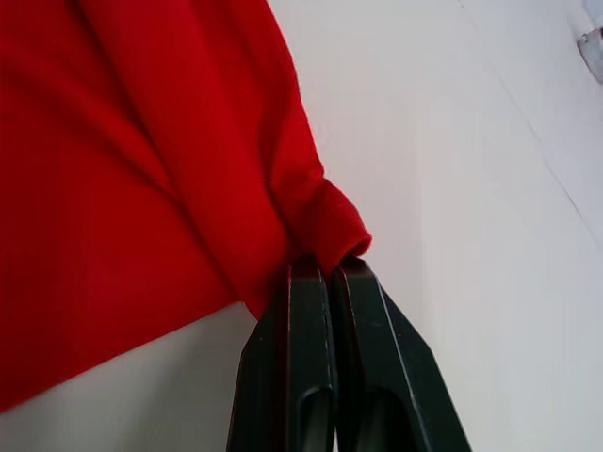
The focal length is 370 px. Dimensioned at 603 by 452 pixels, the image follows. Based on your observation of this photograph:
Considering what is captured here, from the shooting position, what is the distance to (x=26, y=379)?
73 millimetres

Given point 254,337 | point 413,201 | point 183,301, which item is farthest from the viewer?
point 413,201

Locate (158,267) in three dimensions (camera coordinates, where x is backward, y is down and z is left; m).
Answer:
(-0.089, 0.011, 0.035)

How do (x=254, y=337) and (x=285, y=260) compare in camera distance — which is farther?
(x=285, y=260)

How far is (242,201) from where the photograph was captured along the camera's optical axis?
97 millimetres

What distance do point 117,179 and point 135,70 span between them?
29mm

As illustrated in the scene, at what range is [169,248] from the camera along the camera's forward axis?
0.09m

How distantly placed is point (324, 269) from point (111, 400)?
0.06 meters

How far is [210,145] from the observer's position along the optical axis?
9.7 centimetres

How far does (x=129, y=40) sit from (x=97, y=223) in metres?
0.05

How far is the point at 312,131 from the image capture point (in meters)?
0.11

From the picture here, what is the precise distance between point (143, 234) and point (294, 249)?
0.123 ft

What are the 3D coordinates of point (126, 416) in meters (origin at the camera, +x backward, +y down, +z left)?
(-0.081, 0.043, 0.039)

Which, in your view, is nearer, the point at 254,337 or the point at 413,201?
the point at 254,337

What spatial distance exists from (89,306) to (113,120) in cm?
4.6

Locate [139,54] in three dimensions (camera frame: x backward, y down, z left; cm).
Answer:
(-9.6, -4.5, 4.3)

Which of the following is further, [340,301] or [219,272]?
[219,272]

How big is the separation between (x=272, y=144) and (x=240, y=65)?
0.03 meters

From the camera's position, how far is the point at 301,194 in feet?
0.33

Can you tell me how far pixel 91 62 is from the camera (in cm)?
9.5

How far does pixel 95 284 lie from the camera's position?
81 millimetres

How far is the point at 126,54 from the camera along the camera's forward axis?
9.5 centimetres

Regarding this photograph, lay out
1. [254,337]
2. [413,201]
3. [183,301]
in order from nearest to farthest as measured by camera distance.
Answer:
[254,337]
[183,301]
[413,201]
